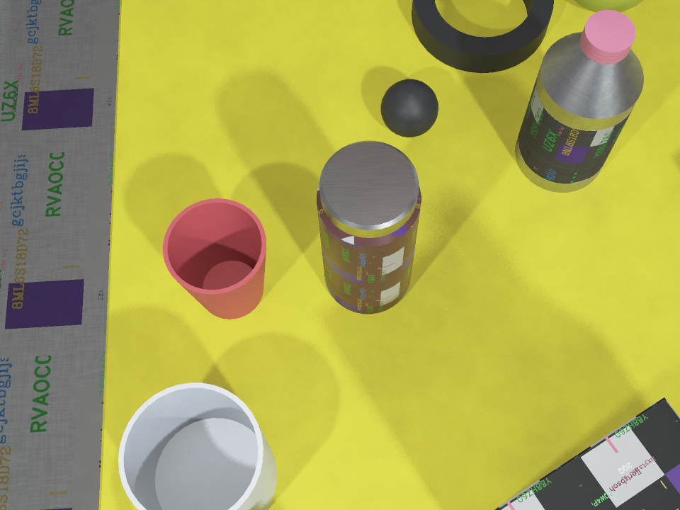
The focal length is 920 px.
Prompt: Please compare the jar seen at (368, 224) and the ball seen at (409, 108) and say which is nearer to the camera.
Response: the jar

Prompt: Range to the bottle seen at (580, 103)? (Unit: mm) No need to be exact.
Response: 574 mm

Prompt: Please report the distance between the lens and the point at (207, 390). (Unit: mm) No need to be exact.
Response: 541 mm

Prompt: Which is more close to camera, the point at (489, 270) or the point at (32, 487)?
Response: the point at (489, 270)

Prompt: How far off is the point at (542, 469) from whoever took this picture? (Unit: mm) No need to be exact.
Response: 603 mm

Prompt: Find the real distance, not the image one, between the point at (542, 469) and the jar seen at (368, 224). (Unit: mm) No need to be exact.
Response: 218 mm

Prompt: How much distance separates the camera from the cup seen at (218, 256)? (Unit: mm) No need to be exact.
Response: 649 mm

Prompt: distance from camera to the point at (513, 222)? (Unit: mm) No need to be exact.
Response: 669 mm

